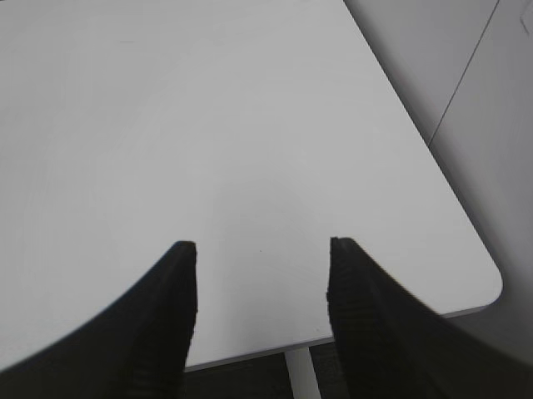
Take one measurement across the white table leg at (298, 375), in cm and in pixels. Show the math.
Real size ≈ 6.2 cm
Opposite edges: (290, 377), (314, 372)
Size in pixels = √((314 - 290)² + (377 - 372)²) = 25 px
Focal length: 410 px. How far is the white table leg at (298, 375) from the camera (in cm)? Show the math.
Depth = focal length · real size / size in pixels = 410 · 6.2 / 25 = 101.7 cm
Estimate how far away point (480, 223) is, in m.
0.418
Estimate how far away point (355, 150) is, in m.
0.449
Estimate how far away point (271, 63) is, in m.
0.526
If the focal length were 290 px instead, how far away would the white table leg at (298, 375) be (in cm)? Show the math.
Depth = focal length · real size / size in pixels = 290 · 6.2 / 25 = 71.9 cm
